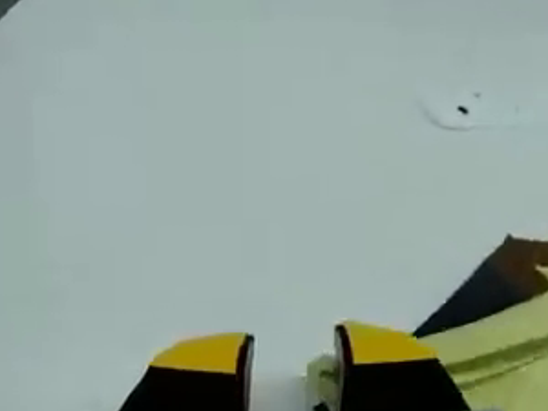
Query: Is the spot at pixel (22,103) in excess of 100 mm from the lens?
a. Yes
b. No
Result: a.
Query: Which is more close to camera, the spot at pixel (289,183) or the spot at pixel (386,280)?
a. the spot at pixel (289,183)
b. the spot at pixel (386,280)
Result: b.
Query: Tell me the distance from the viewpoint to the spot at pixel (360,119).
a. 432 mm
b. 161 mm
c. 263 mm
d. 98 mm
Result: c.
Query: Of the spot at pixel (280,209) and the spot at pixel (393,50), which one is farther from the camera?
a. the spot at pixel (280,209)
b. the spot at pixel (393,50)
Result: b.
